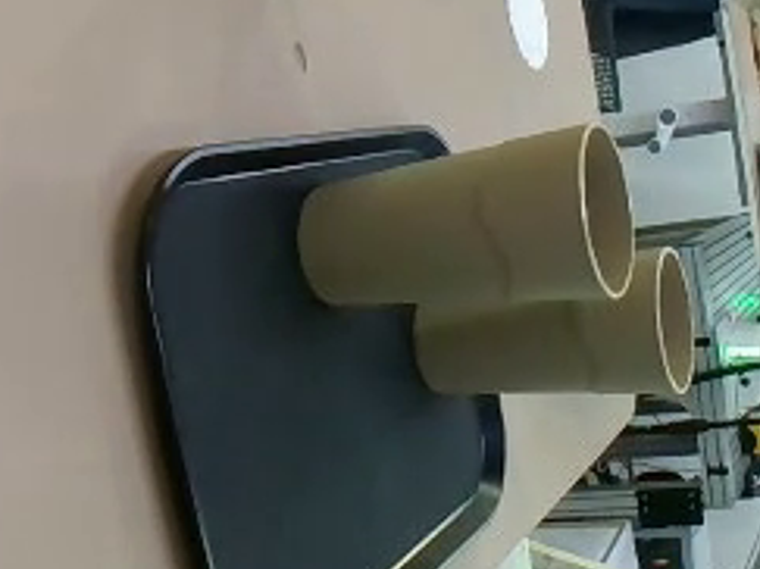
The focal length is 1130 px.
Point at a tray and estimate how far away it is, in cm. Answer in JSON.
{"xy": [333, 483], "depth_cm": 59.0}
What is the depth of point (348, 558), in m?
0.598
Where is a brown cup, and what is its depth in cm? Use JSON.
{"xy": [514, 220], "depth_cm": 52.0}
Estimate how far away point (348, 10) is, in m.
0.651
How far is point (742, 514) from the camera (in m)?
2.879
